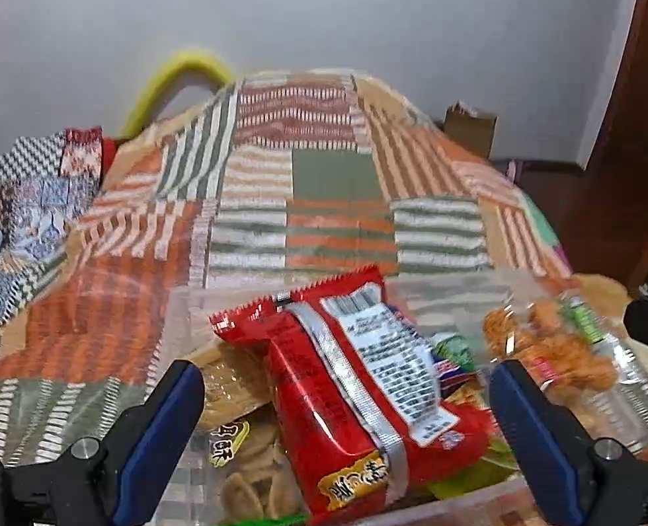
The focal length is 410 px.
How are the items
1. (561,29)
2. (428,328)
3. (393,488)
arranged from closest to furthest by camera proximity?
(393,488) → (428,328) → (561,29)

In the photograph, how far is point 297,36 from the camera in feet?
4.419

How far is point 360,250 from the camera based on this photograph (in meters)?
0.420

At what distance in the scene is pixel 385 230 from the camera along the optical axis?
0.441 meters

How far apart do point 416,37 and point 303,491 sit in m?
1.679

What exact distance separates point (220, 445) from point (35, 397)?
0.581ft

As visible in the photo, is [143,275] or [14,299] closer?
[143,275]

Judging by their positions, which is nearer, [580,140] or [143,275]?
[143,275]

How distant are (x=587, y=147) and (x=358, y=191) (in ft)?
7.166

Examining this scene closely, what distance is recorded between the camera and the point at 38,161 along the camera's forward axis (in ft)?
2.487

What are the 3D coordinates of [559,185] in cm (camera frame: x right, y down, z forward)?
(131.3, -43.4, 197.0)

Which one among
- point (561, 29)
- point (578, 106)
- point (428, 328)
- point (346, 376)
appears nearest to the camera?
point (346, 376)

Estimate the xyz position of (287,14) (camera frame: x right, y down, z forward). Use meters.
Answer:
(-0.146, -0.902, 1.281)

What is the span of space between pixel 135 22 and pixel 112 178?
866 mm

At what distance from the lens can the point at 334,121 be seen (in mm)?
579

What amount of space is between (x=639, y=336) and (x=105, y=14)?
161.3 centimetres

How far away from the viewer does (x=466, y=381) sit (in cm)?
19.8

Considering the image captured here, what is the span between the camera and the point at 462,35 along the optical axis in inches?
57.35

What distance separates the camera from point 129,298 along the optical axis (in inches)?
13.33

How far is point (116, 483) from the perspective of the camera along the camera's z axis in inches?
2.57

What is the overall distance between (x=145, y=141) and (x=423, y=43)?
1.230 metres

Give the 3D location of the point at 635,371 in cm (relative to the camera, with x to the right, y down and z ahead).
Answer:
(29.0, 10.4, 28.8)

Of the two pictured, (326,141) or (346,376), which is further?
(326,141)
